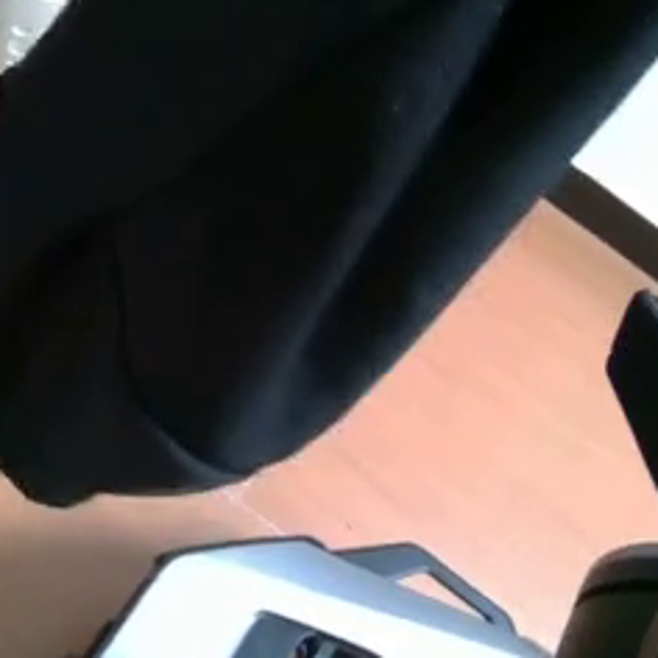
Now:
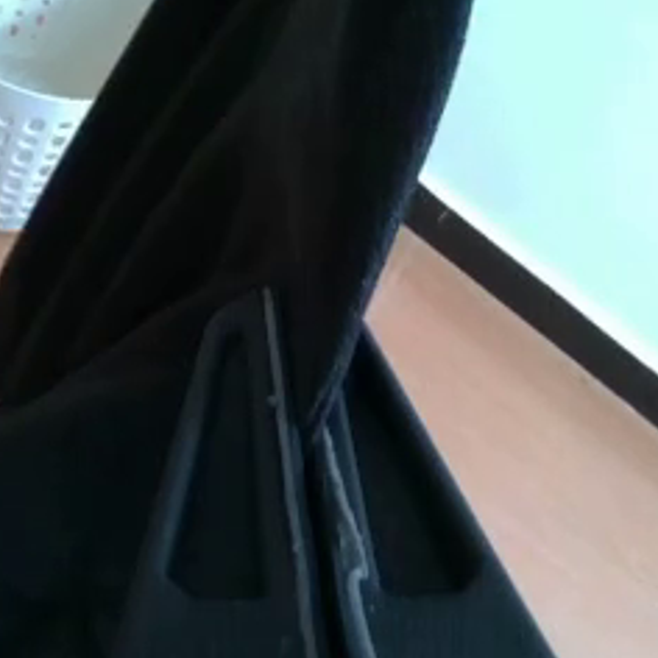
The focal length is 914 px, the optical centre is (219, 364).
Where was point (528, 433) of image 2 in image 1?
[572, 329]
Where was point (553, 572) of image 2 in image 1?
[599, 466]
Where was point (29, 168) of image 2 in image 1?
hidden
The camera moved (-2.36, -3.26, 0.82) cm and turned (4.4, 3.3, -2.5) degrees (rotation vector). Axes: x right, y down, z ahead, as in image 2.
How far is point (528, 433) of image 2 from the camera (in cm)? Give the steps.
Same point in image 1: (572, 329)
Lens distortion: small
Without the rotation = (572, 329) rotated by (-4.4, -3.3, 2.5) degrees = (513, 413)
Shift in y = 413 − 433 = -20 px
Pixels from centre = 413 − 364 = 49 px
Depth = (focal length × move down − pixels from centre × move ahead) ÷ shift = (914 × (-3.26) − 49 × 0.82) ÷ (-20) = (-2979.64 − 40.18) ÷ (-20) = -3019.82 ÷ (-20) = 151.0 cm
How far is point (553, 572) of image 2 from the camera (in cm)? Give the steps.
Same point in image 1: (599, 466)
Lens distortion: small
Without the rotation = (599, 466) rotated by (-4.4, -3.3, 2.5) degrees = (537, 550)
Shift in y = 550 − 572 = -22 px
Pixels from centre = 550 − 364 = 186 px
Depth = (focal length × move down − pixels from centre × move ahead) ÷ shift = (914 × (-3.26) − 186 × 0.82) ÷ (-22) = (-2979.64 − 152.52) ÷ (-22) = -3132.16 ÷ (-22) = 142.4 cm
